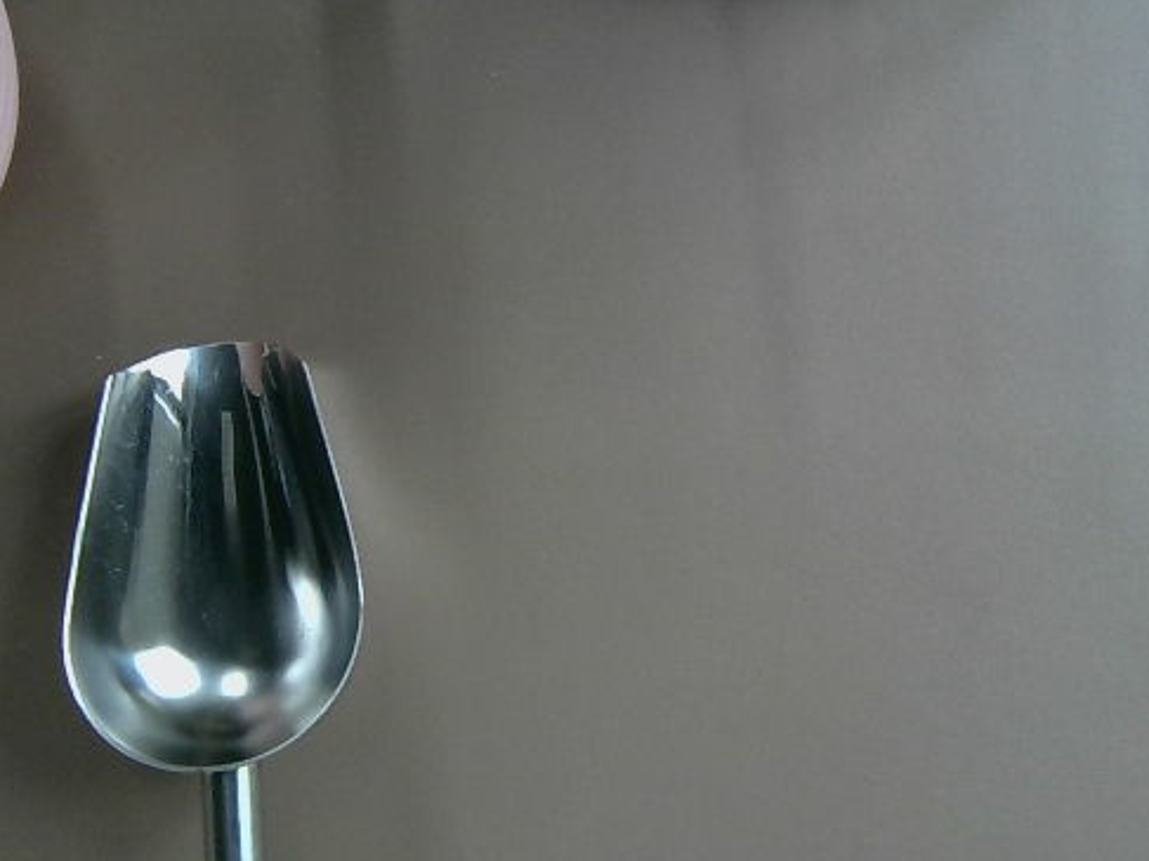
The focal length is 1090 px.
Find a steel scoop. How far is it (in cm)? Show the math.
Pixel: (213, 574)
Edge pixels: (62, 645), (345, 685)
Span in the image = √((345 − 62)² + (685 − 645)²) = 286 px
True span ≈ 9.1 cm
Depth = focal length × true span / span in the image = 1090 × 9.1 / 286 = 34.7 cm
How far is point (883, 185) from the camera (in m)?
0.408
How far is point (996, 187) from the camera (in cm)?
41.0
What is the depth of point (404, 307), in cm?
39.9
